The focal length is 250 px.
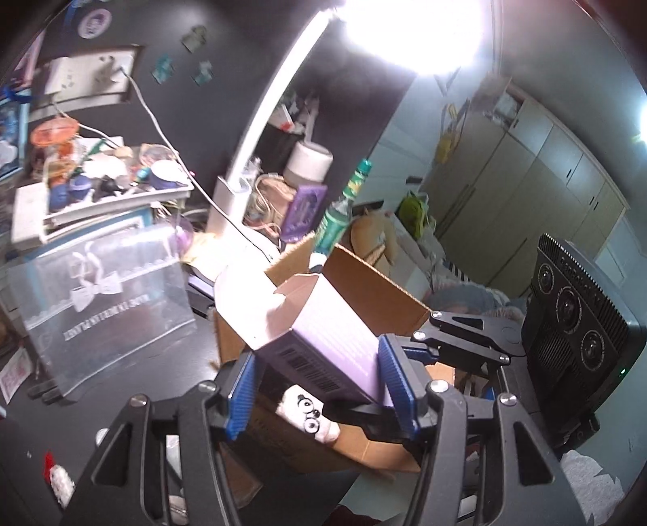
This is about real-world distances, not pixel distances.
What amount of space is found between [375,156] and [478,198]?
1.94 meters

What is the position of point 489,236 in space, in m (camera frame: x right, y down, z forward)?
(1.720, -0.378, 2.114)

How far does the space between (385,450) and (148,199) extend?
0.35 metres

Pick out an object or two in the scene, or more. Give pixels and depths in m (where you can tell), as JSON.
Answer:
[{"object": "open cardboard carton", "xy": [376, 283], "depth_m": 0.255}, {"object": "white lamp", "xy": [227, 198], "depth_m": 0.360}, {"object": "clear plastic bag", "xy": [105, 291]}, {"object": "green-labelled bottle", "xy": [340, 211], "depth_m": 0.436}, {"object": "dark counter", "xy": [134, 376], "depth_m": 0.213}, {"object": "lilac box", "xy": [324, 344], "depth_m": 0.089}]

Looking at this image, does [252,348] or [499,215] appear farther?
[499,215]

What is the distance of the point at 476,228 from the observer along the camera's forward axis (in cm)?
217.4

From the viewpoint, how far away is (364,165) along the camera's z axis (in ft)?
1.25

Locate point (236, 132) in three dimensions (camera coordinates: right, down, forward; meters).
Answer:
(-0.179, -0.295, 0.436)

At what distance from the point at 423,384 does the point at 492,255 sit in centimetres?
271.9

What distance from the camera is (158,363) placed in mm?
244

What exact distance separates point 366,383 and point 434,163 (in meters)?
2.57

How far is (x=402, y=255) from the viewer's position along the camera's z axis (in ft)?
3.78

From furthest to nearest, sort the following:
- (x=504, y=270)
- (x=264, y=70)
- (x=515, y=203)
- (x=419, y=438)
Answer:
(x=504, y=270)
(x=515, y=203)
(x=264, y=70)
(x=419, y=438)

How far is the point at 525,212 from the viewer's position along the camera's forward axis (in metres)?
1.80

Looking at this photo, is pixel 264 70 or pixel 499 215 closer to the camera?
pixel 264 70

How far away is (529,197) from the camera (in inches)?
67.97

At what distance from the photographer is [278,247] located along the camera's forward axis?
49.7 cm

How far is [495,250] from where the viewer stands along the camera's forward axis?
2.11 metres
